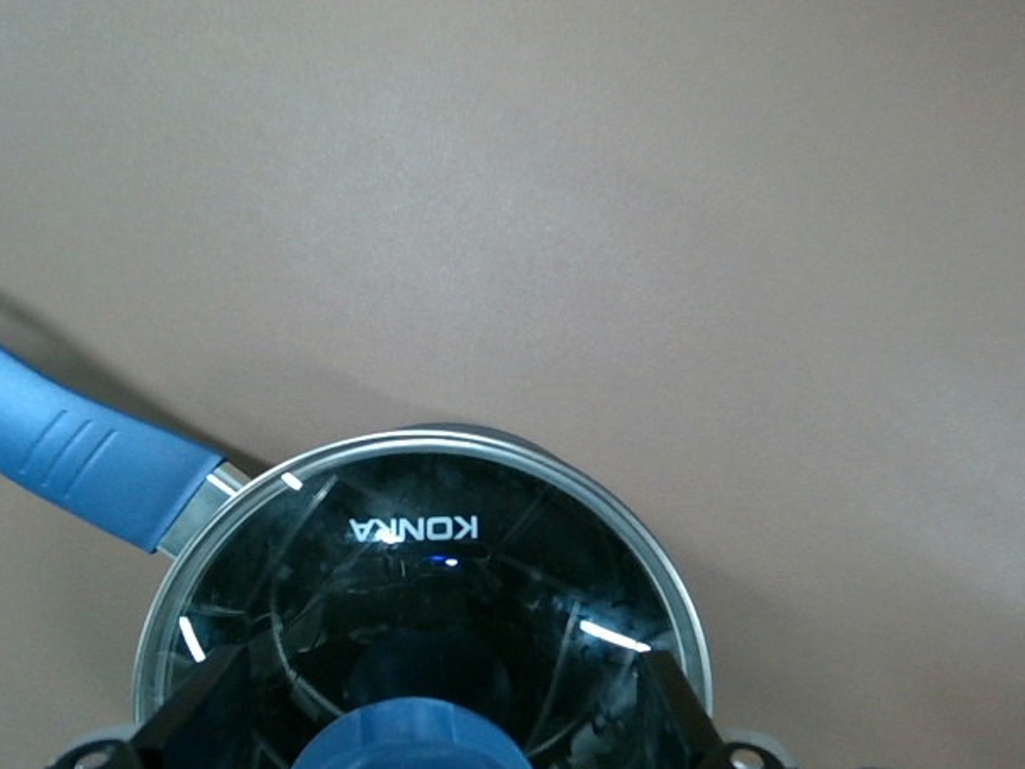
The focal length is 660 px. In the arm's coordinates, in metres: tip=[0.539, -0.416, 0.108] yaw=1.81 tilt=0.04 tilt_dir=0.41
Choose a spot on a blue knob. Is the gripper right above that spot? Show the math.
Blue knob: at (409, 763)
Spot straight below the gripper: (452, 615)
Error right in the picture ≈ -0.008 m
Error up in the picture ≈ -0.015 m
Picture right, in the arm's axes = (cos(yaw), sin(yaw)) = (cos(1.81), sin(1.81)) = (-0.237, 0.972)
Picture up, in the arm's axes = (-sin(yaw), cos(yaw)) = (-0.972, -0.237)
Move = error right × picture right + error up × picture up = -0.008 × (-0.237, 0.972) + (-0.015) × (-0.972, -0.237) = (0.016, -0.004) m
Goal = tip + move = (0.539, -0.416) + (0.016, -0.004) = (0.555, -0.420) m
Length of the move = √(0.016² + (-0.004)²) = 0.016 m
Lined up (within 0.02 m)? 0.016 < 0.02, so yes
